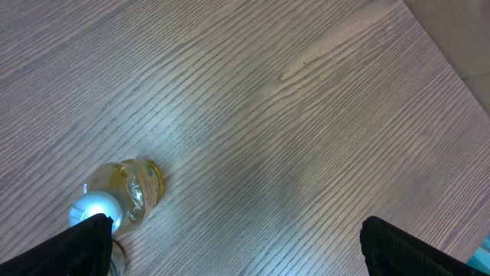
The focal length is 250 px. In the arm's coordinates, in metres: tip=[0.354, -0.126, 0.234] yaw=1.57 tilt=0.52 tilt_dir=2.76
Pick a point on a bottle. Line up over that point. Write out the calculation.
Bottle: at (123, 187)
Going straight down, the gripper lands at: (205, 172)
Offset right in the picture ≈ -0.069 m
Offset up in the picture ≈ 0.001 m
Picture right, in the arm's axes = (cos(yaw), sin(yaw)) = (cos(1.57), sin(1.57)) = (0.001, 1.000)
Picture up, in the arm's axes = (-sin(yaw), cos(yaw)) = (-1.000, 0.001)
Move = offset right · picture right + offset up · picture up = -0.069 · (0.001, 1.000) + 0.001 · (-1.000, 0.001) = (-0.001, -0.069) m
New position = tip + move = (0.354, -0.126) + (-0.001, -0.069) = (0.353, -0.195) m
Distance to move = √((-0.001)² + (-0.069)²) = 0.069 m
Already lined up (within 0.02 m)? 0.069 ≥ 0.02, so no
